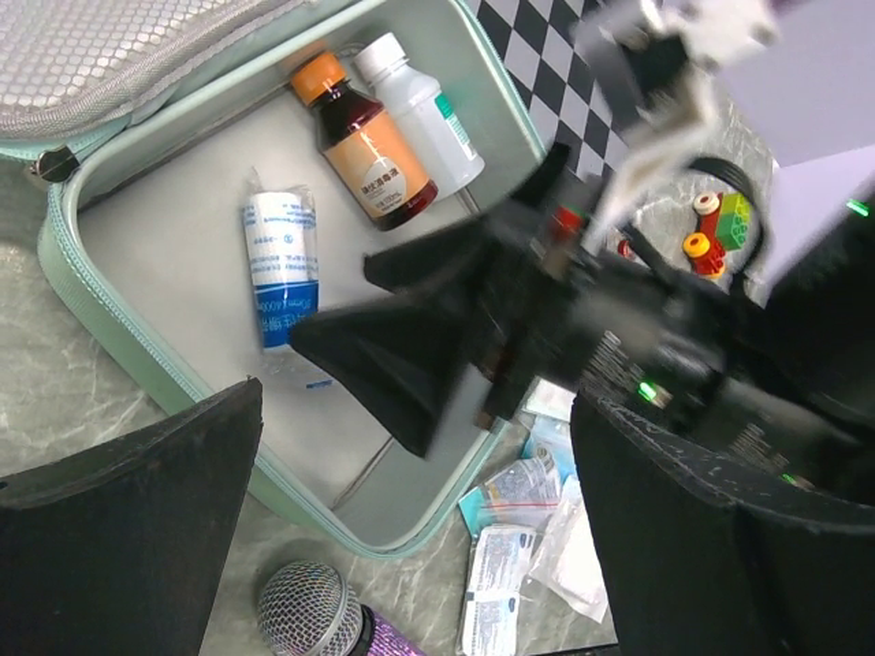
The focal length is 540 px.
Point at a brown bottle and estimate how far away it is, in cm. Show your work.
Position in the image: (362, 144)
Endpoints: (330, 161), (390, 118)
Apparent span = sqrt((390 - 330)^2 + (161 - 118)^2) = 74 px
Physical span: about 4.2 cm
Distance from the camera = focal length * physical span / apparent span = 540 * 4.2 / 74 = 30.6 cm
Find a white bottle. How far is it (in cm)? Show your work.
Position in the image: (424, 115)
Endpoints: (376, 39), (464, 184)
Apparent span = sqrt((464 - 376)^2 + (184 - 39)^2) = 170 px
Physical span: about 9.9 cm
Distance from the camera = focal length * physical span / apparent span = 540 * 9.9 / 170 = 31.4 cm
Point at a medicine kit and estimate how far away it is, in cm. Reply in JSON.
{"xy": [144, 108], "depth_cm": 19.0}
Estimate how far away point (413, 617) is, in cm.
36.4
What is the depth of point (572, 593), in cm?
46.2
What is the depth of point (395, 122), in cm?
32.4
